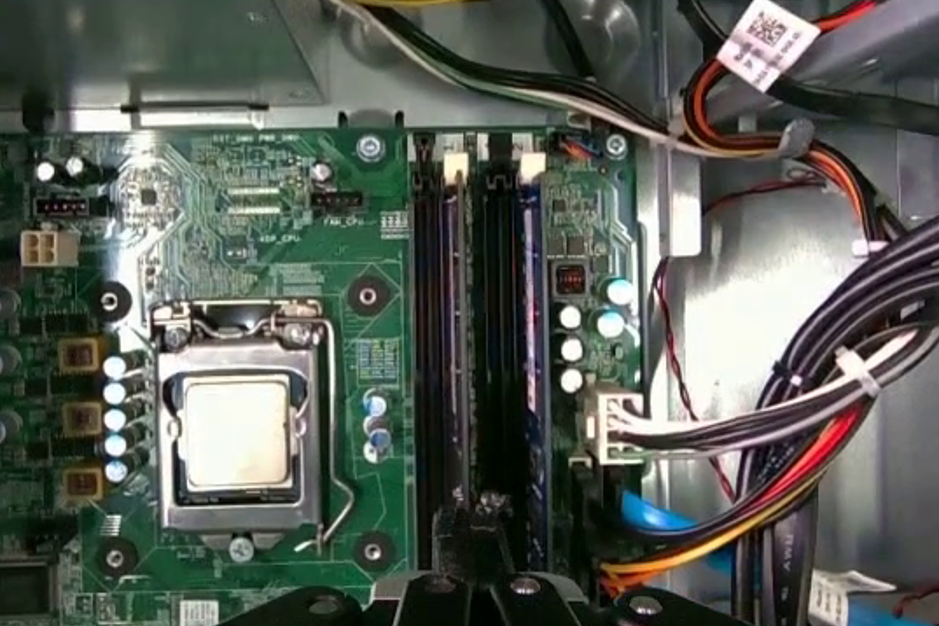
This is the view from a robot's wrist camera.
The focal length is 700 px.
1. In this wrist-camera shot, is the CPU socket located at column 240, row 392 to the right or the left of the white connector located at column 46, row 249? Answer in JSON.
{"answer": "right"}
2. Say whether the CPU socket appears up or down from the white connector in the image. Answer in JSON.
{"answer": "down"}
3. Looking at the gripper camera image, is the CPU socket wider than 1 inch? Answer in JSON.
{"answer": true}
